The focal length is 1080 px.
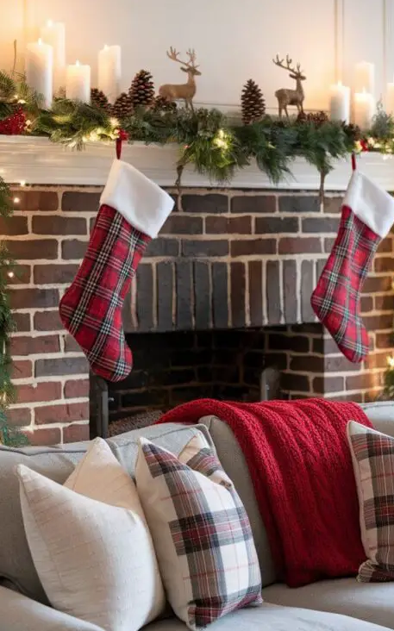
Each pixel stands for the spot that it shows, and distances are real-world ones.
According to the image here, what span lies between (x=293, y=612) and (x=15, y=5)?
212 cm

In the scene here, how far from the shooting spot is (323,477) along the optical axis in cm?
287

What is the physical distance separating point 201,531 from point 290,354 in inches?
78.7

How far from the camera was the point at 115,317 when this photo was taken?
3392mm

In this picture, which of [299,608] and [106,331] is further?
[106,331]

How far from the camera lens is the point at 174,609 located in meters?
2.37

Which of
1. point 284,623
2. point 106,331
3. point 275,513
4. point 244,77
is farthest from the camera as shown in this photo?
point 244,77

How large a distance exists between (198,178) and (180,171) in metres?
0.12

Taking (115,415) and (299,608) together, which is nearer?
(299,608)

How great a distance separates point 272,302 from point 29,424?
41.7 inches

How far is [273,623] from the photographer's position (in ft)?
7.70

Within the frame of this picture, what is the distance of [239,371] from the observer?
4481mm

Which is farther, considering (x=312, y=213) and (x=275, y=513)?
(x=312, y=213)

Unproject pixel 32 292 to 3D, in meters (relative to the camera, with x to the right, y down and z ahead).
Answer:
(-0.53, -0.07, 3.46)

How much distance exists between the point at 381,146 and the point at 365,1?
641 millimetres

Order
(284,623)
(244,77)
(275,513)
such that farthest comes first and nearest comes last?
(244,77)
(275,513)
(284,623)

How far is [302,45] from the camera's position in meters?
4.12

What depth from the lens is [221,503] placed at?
248 centimetres

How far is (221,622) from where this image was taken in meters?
2.38

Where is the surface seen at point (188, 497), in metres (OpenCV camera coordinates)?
(-0.02, 0.41, 2.42)

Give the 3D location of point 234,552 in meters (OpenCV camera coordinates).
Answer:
(0.09, 0.54, 2.43)

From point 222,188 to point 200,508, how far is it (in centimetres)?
167

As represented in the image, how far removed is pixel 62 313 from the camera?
3.35 meters
